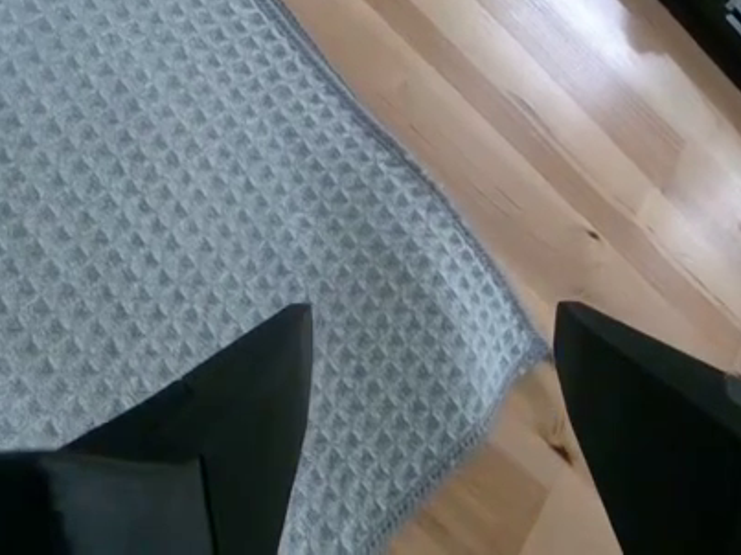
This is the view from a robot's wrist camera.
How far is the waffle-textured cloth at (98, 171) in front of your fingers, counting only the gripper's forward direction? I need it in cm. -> 7.8 cm or so.
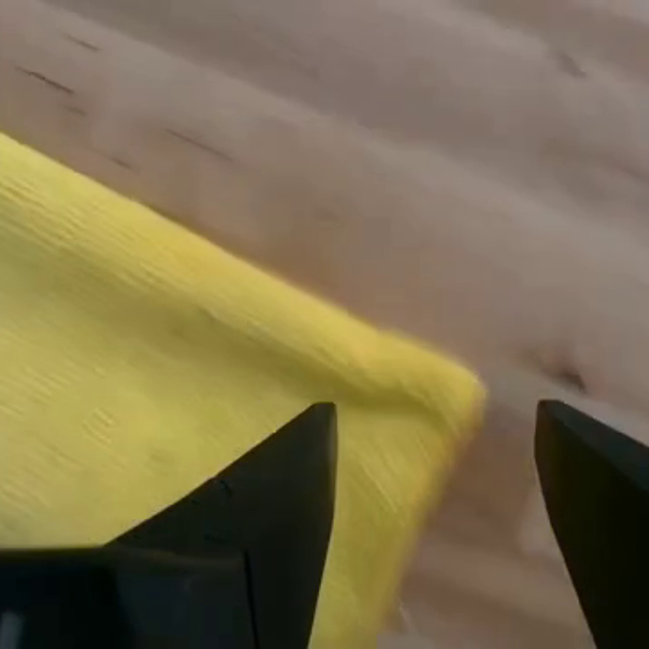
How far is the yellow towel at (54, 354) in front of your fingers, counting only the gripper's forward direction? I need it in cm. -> 4.6 cm or so.
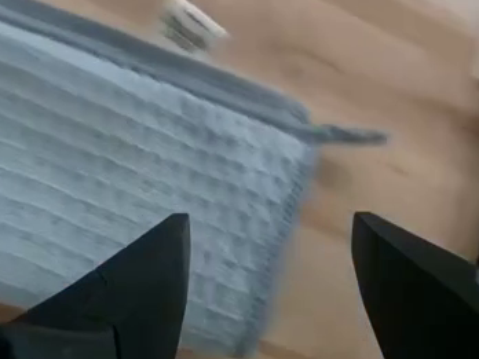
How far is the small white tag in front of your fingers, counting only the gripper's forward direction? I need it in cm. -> 8.1 cm or so.
